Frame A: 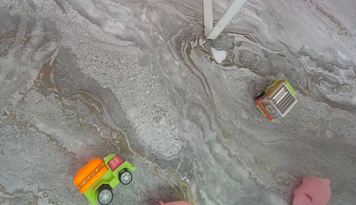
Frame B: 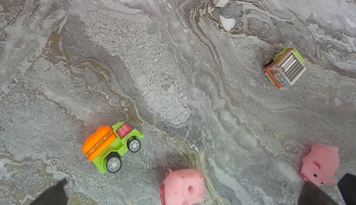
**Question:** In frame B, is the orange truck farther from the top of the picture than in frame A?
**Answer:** no

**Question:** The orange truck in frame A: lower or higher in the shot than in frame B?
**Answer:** lower

